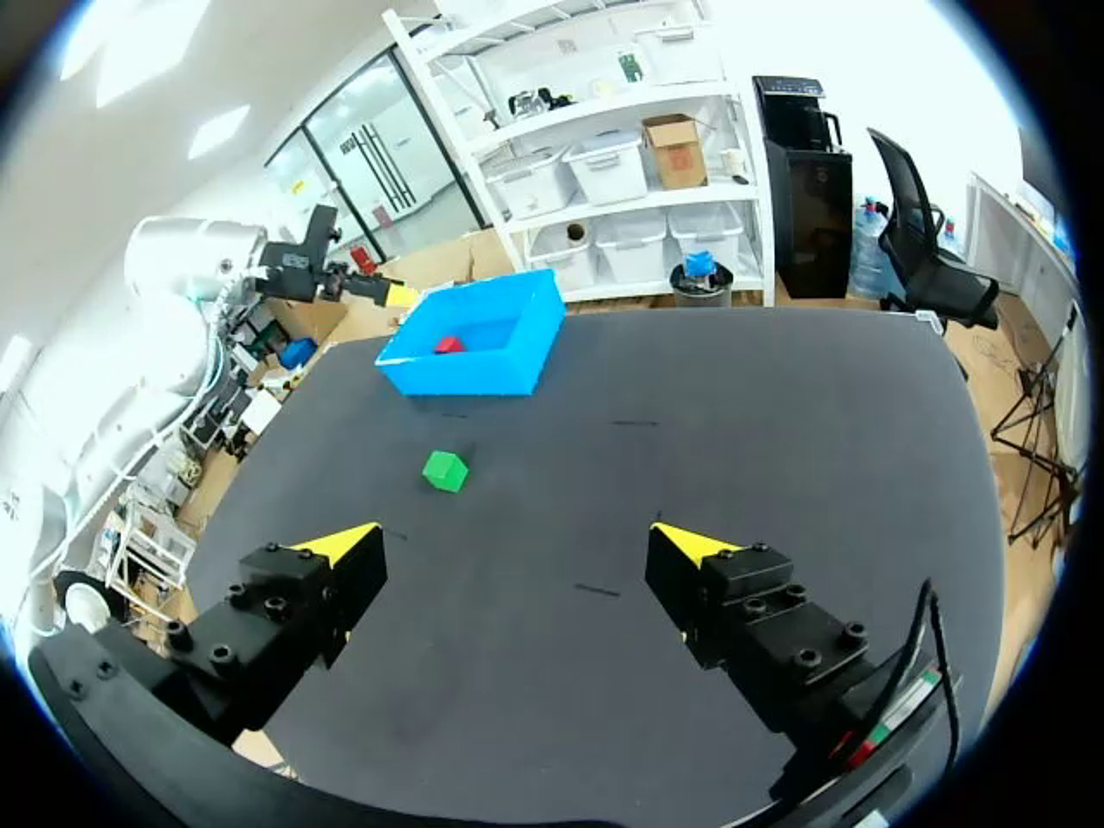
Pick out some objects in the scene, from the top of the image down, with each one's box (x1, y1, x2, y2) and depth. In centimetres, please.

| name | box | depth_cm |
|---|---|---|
| cardboard box | [642, 114, 707, 190] | 94.4 |
| white plastic storage bin | [564, 129, 647, 205] | 108.5 |
| white plastic storage bin | [485, 148, 576, 219] | 125.3 |
| white plastic storage bin | [668, 202, 743, 274] | 125.6 |
| white plastic storage bin | [595, 209, 668, 283] | 136.2 |
| white plastic storage bin | [530, 223, 597, 293] | 152.7 |
| black trash can | [669, 264, 733, 307] | 125.4 |
| blue box | [376, 269, 566, 395] | 53.4 |
| cardboard box | [266, 298, 347, 343] | 306.0 |
| green cube | [423, 450, 469, 493] | 35.1 |

